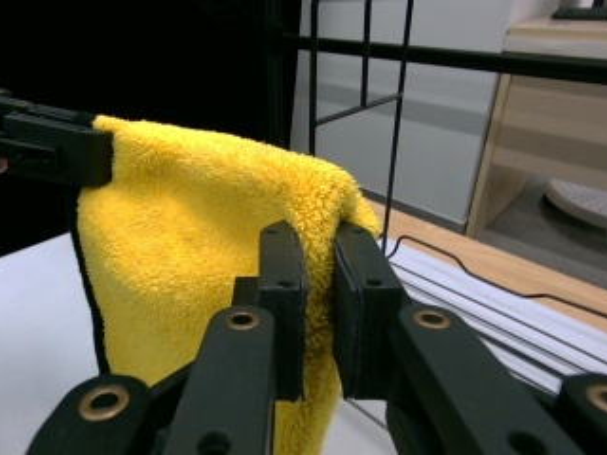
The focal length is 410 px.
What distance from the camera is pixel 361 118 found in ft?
5.477

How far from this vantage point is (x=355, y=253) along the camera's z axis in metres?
0.092

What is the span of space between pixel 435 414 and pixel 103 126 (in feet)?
0.539

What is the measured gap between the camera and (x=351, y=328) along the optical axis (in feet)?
0.266

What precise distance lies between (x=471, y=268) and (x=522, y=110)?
106.0 centimetres

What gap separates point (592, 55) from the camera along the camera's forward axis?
1.117m

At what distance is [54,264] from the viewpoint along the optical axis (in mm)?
445

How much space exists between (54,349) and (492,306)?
399 mm

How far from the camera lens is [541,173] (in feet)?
4.471

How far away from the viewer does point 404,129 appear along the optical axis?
1587 millimetres

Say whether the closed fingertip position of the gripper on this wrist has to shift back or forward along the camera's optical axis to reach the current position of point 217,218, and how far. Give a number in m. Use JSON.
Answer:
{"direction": "forward", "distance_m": 0.031}

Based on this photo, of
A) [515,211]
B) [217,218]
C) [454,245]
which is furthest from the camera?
[515,211]

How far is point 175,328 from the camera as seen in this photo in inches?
5.47

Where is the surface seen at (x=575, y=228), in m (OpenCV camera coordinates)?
(1.068, 0.003, 1.693)

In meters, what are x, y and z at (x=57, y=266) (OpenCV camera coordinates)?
(-0.276, 0.044, 0.443)

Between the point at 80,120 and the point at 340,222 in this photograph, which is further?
the point at 80,120

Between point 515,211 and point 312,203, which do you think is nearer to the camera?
point 312,203

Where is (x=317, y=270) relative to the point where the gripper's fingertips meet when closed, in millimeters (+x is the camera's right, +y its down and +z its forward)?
(3, 4, -15)

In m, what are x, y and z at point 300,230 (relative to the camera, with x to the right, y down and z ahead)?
(-0.001, 0.001, 0.107)

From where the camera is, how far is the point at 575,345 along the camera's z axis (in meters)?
0.358

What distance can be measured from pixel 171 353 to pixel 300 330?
8.3 cm

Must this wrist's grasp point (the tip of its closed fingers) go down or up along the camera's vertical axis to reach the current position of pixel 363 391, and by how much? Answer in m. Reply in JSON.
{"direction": "down", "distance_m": 0.027}

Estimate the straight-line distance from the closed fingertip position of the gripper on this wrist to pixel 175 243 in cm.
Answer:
6.4

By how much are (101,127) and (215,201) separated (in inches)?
2.60

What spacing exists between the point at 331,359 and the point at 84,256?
0.402ft

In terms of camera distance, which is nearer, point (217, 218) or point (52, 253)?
point (217, 218)

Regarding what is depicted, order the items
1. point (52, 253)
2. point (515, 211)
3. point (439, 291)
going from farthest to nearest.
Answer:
point (515, 211)
point (52, 253)
point (439, 291)
